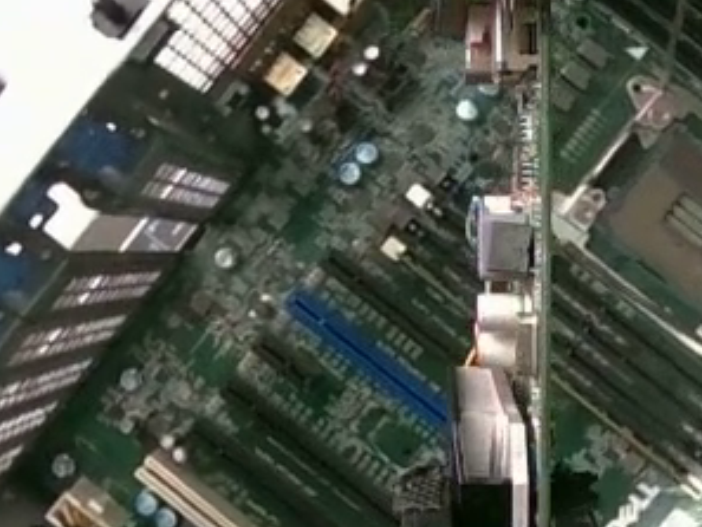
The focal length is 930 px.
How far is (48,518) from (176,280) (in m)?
0.095

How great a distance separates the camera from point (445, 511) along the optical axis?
0.136 metres

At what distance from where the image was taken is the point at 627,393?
0.340 metres

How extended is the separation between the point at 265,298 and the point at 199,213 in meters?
0.043

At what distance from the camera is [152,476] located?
350 millimetres

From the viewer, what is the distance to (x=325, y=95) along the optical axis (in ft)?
1.154

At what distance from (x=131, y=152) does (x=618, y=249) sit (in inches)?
7.17

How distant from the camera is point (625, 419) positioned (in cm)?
34.0

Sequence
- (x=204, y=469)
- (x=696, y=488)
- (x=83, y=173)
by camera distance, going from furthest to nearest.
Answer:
(x=204, y=469), (x=696, y=488), (x=83, y=173)

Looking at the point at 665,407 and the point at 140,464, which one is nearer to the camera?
the point at 665,407

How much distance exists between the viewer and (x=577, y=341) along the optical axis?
13.52 inches

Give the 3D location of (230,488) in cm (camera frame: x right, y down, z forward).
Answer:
(-4.5, 8.4, 35.8)

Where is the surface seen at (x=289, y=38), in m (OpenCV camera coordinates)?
(-0.022, -0.082, 0.340)

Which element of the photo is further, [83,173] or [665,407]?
[665,407]

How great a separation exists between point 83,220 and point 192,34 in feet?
0.209

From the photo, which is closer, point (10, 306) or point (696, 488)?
point (10, 306)

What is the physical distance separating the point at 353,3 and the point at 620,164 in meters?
0.115

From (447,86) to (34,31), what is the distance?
0.167 metres

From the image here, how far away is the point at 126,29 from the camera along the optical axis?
0.688 ft

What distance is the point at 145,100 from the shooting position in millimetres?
269

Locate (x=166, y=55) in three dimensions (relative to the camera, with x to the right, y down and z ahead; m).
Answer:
(-0.053, -0.060, 0.272)

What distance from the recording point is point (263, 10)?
1.017 feet

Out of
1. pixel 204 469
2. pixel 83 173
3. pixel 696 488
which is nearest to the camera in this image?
pixel 83 173
